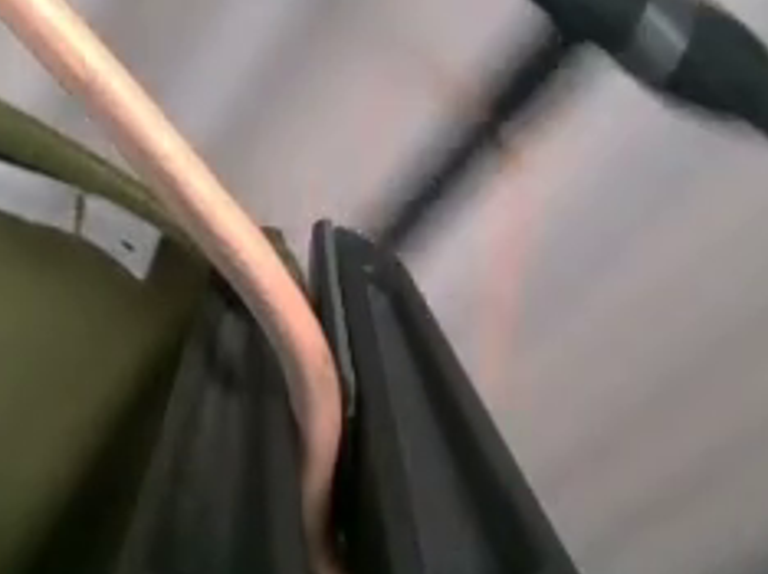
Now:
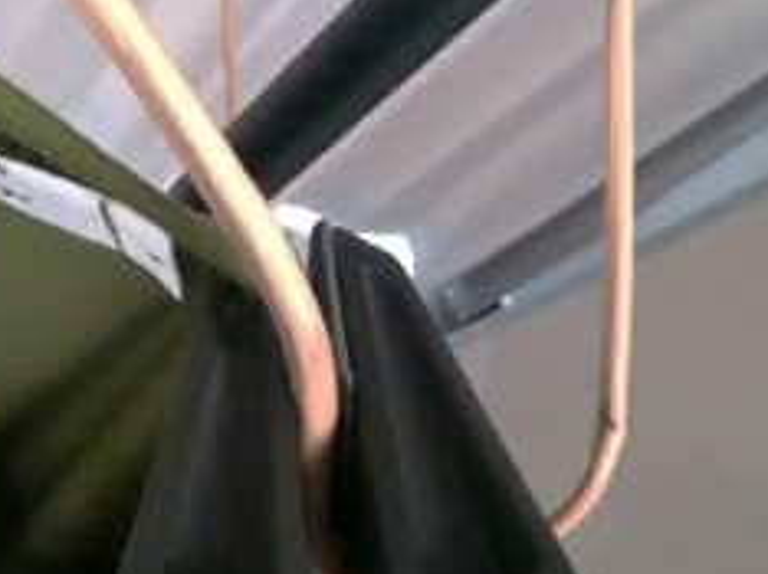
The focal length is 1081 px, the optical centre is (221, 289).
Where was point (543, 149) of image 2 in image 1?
[718, 528]
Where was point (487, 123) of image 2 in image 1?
[660, 493]
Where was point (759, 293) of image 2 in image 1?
out of view
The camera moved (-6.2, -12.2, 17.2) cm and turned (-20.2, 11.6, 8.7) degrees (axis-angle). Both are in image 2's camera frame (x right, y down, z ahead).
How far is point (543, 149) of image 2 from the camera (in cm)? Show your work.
Same point in image 1: (718, 528)
Lens distortion: small
Without the rotation = (718, 528) rotated by (20.2, -11.6, -8.7) degrees = (470, 83)
Parallax in x = 470 − 543 = -73 px
Pixels from centre = 470 − 221 = 249 px
Depth = (focal length × move right − pixels from centre × move ahead) / parallax = (1081 × (-6.2) − 249 × 17.2) / (-73) = (-6702.2 − 4282.8) / (-73) = -10985 / (-73) = 150.5 cm
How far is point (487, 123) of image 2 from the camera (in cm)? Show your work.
Same point in image 1: (660, 493)
Lens distortion: small
Without the rotation = (660, 493) rotated by (20.2, -11.6, -8.7) degrees = (418, 58)
Parallax in x = 418 − 487 = -69 px
Pixels from centre = 418 − 221 = 197 px
Depth = (focal length × move right − pixels from centre × move ahead) / parallax = (1081 × (-6.2) − 197 × 17.2) / (-69) = (-6702.2 − 3388.4) / (-69) = -10090.6 / (-69) = 146.2 cm
